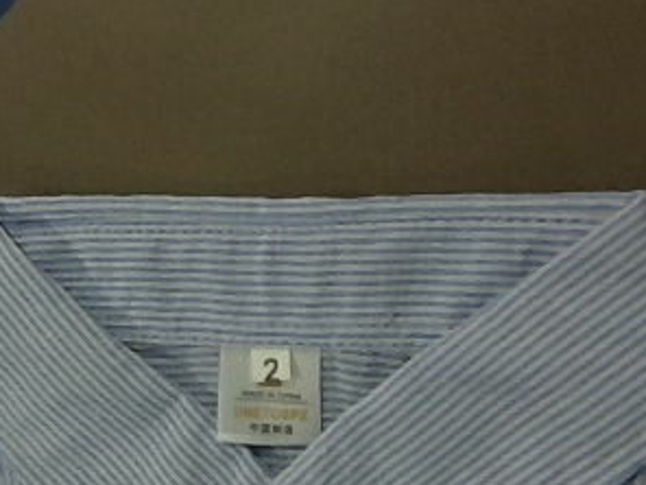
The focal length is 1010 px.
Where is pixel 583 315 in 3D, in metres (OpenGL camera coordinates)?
(0.056, -0.016, -0.226)

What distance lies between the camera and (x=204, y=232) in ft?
0.817

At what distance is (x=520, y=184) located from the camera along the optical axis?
0.241 metres

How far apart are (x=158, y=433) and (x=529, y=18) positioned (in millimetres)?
132

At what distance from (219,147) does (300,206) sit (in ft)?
0.091

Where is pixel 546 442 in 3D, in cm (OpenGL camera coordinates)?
(4.9, -4.4, -22.8)

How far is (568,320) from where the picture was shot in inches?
8.91

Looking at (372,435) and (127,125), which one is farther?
(127,125)

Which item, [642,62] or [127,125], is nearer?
[642,62]

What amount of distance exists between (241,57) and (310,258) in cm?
5.4

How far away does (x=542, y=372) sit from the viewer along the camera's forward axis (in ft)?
0.747

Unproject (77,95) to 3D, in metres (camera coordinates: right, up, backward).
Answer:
(-0.064, 0.039, -0.260)

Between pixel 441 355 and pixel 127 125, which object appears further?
pixel 127 125

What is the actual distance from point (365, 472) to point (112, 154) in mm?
103

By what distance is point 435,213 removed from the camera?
0.236 m

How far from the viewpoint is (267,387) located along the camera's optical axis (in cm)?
24.6

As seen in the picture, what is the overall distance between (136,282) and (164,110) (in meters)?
0.045

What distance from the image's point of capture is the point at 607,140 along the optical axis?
9.34 inches

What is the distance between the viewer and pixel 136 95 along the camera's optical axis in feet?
0.846

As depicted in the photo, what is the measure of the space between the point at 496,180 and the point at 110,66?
10.1 centimetres

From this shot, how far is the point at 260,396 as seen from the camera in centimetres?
24.6
